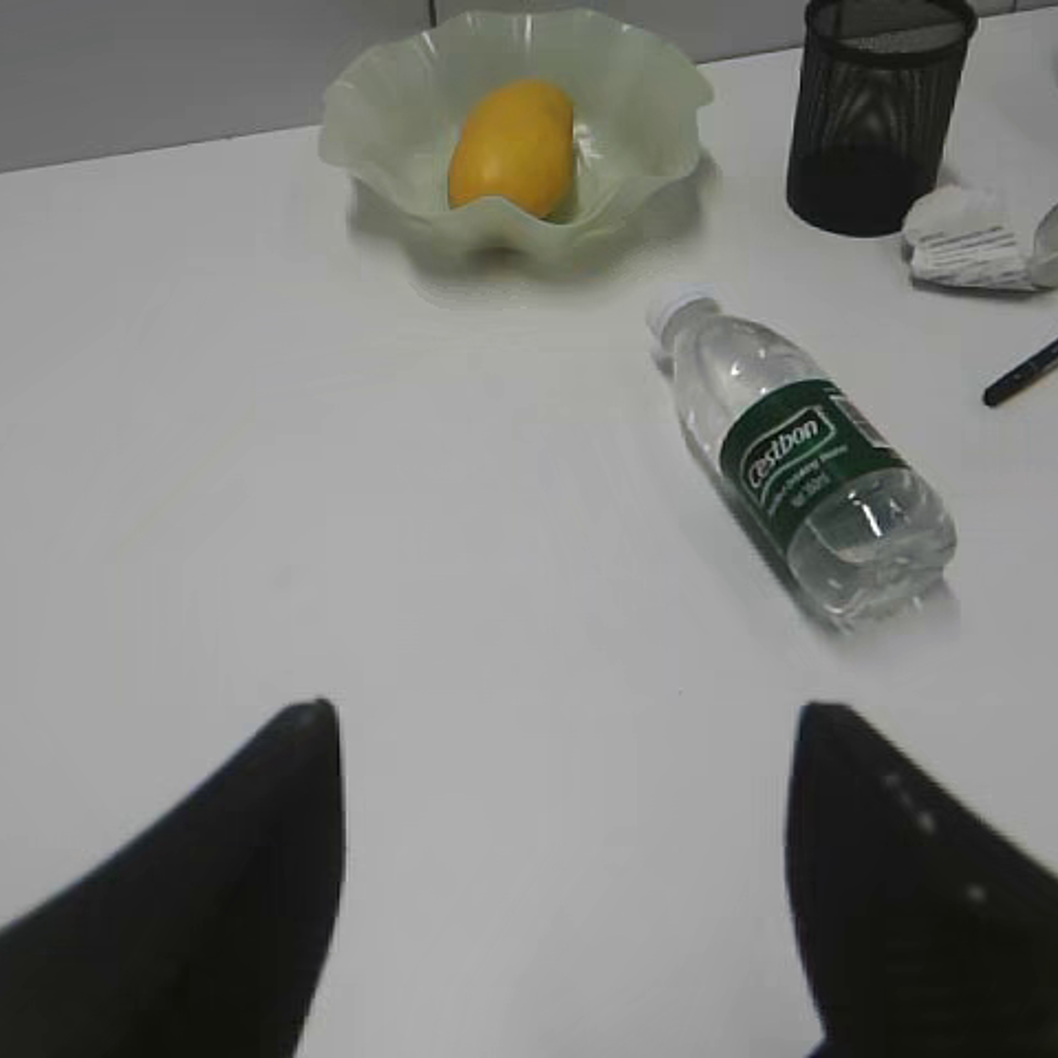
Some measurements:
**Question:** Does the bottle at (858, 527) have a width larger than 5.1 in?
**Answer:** No.

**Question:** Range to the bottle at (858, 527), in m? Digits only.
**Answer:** 0.394

